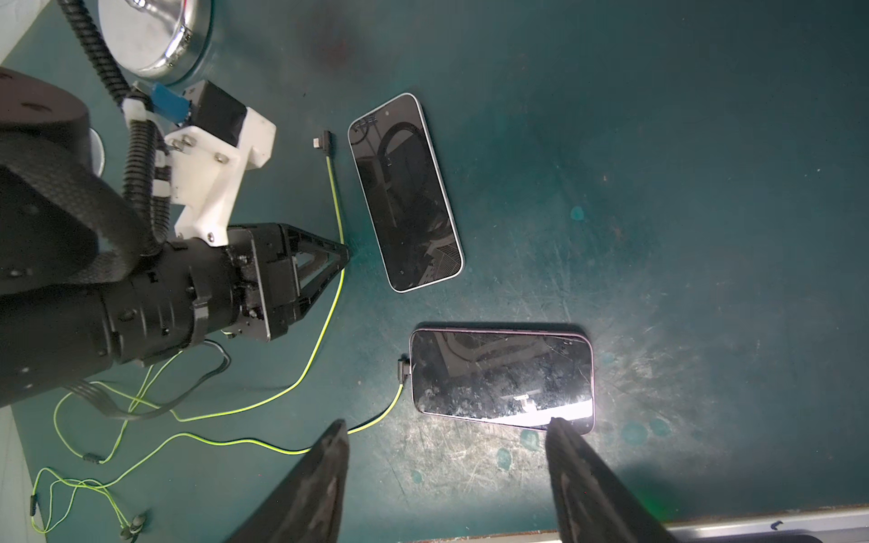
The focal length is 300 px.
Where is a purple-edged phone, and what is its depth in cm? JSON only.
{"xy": [514, 378], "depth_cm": 24.6}
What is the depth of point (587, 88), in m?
0.223
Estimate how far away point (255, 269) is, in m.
0.193
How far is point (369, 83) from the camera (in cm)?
27.8
